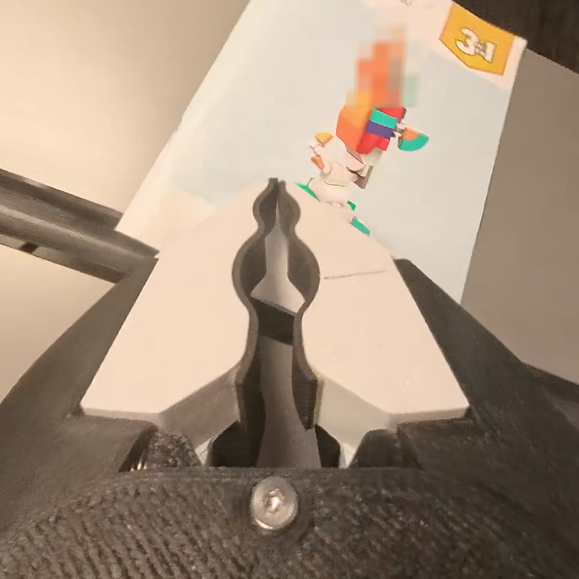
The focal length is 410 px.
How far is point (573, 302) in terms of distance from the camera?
0.182m

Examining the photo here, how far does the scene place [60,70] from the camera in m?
0.133

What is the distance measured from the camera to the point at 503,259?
0.574ft

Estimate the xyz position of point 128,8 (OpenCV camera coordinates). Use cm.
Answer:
(-6.3, -11.0, 14.1)

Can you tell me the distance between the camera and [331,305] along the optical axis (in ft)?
0.281

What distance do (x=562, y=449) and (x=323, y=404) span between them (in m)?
0.035

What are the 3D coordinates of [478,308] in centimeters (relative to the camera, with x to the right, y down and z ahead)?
(7.5, 0.5, 16.9)

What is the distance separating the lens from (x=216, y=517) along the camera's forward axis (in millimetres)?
54

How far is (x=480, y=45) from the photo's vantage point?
0.606ft

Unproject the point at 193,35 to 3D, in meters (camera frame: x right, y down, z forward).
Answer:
(-0.039, -0.101, 0.146)

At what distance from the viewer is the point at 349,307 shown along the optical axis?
0.086 metres

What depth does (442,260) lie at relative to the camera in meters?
0.167

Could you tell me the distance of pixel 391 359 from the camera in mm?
76
